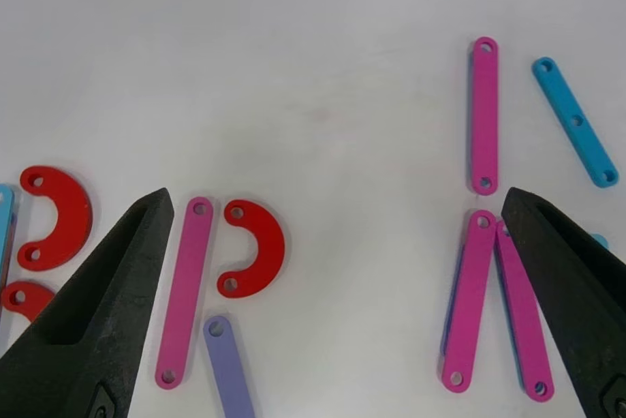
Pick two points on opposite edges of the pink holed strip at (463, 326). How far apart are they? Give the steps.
Real size ≈ 13.0 cm
Edges: (453, 392), (483, 210)
Apparent size = √((483 - 453)² + (392 - 210)²) = 184 px
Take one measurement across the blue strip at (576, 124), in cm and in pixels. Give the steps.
Real size ≈ 11.9 cm
Edges: (540, 59), (610, 185)
Apparent size = √((610 - 540)² + (185 - 59)²) = 144 px
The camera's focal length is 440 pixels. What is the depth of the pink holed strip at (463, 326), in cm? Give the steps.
Distance = focal length · real size / apparent size = 440 · 13.0 / 184 = 31.1 cm
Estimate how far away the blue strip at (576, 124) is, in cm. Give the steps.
Distance = focal length · real size / apparent size = 440 · 11.9 / 144 = 36.4 cm
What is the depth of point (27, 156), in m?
0.31
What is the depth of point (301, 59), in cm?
34.7
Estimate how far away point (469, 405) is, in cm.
30.4
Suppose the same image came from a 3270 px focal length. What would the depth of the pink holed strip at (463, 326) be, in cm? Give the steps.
Distance = focal length · real size / apparent size = 3270 · 13.0 / 184 = 231.0 cm
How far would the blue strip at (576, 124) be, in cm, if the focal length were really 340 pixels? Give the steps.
Distance = focal length · real size / apparent size = 340 · 11.9 / 144 = 28.1 cm
